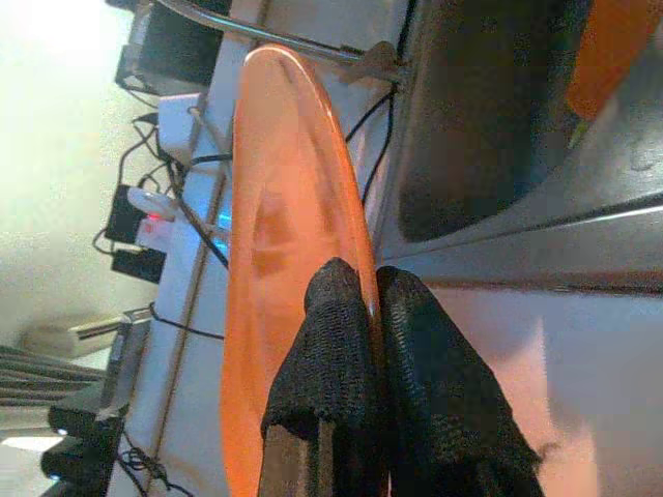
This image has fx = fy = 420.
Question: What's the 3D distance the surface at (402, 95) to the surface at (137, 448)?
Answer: approximately 525 millimeters

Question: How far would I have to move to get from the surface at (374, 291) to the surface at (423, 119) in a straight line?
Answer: approximately 419 millimeters

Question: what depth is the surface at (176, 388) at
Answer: approximately 513 millimeters

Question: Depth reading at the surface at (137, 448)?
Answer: approximately 471 millimeters

